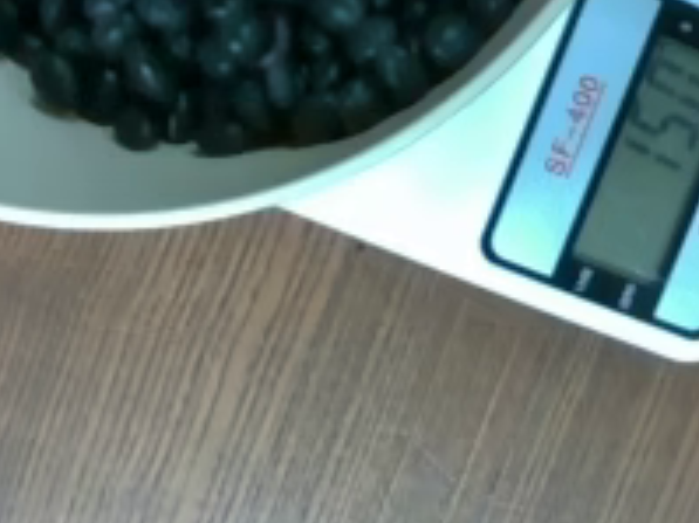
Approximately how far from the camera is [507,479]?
0.273 m

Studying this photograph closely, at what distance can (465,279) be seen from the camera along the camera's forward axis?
25.3cm

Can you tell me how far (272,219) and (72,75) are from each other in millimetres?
66

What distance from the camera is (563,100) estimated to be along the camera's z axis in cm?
24.4

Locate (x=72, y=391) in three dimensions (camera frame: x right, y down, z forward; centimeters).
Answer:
(-6.2, 3.1, 29.2)

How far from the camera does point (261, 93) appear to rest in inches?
8.44

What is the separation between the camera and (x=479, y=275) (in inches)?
9.91

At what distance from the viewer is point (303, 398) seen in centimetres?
28.1

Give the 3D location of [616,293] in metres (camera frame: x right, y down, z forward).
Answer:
(0.059, 0.007, 0.249)

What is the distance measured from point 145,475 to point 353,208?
86 mm

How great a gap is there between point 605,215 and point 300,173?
0.299 ft

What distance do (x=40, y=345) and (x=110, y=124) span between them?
8.5 cm

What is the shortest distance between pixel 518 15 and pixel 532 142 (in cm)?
5.4

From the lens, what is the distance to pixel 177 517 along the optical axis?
0.289 meters

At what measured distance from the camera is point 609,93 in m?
0.243

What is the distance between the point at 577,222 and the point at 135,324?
0.354 feet

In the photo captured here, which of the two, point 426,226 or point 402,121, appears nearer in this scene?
point 402,121

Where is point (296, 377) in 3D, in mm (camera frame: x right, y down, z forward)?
(-11, 27, 281)

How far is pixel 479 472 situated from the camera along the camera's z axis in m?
0.274
